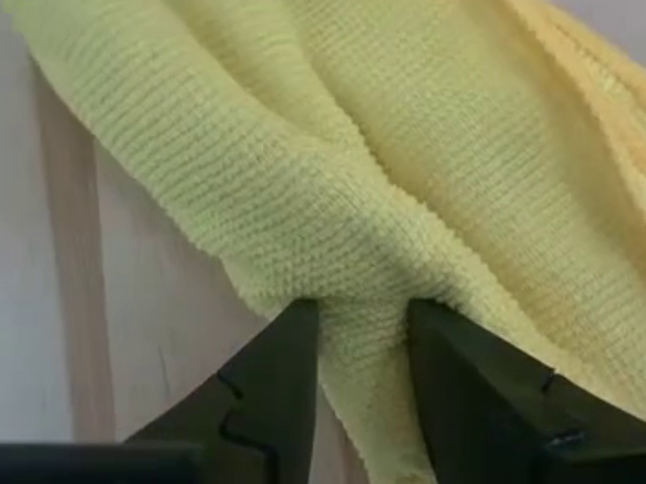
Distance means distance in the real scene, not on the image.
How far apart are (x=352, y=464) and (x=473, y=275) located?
1.61 inches

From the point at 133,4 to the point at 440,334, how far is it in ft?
0.248

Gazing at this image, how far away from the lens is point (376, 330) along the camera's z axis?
0.105 metres

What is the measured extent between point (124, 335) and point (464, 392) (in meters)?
0.069

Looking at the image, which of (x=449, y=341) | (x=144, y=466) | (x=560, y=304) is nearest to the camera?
(x=144, y=466)

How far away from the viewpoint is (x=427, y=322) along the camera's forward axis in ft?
0.314

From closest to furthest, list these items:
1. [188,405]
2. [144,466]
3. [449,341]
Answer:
[144,466], [188,405], [449,341]

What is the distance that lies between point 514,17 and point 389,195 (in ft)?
0.158

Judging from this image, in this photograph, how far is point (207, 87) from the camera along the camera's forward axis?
100 mm

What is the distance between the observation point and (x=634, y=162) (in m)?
0.111

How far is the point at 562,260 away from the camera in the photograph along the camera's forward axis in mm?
110

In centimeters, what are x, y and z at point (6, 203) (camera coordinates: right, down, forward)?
(-6.8, -0.8, 12.6)

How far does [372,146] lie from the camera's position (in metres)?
0.116

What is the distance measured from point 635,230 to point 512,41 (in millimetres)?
44

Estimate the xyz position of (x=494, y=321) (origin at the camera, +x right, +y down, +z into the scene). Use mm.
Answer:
(29, 13, 103)

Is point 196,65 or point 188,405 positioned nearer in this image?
point 188,405

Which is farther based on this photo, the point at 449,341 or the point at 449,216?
the point at 449,216

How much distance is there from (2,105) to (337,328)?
91mm

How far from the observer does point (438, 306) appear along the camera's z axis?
10.3 cm

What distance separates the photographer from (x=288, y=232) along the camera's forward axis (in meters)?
0.102

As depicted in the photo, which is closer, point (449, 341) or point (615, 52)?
point (449, 341)

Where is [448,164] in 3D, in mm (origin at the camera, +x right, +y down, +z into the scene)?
(24, -15, 114)

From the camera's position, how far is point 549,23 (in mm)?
119
